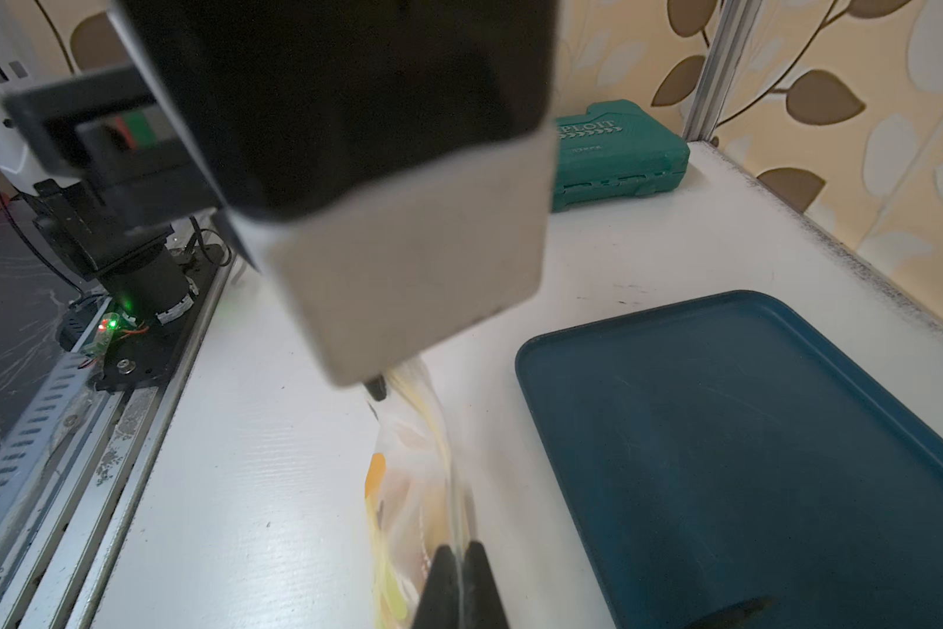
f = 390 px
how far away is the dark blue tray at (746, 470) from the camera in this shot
10.9 inches
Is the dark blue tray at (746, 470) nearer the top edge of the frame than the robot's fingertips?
yes
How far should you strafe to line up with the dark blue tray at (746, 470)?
right: 8.0 inches
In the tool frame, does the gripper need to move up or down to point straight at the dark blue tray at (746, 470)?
down
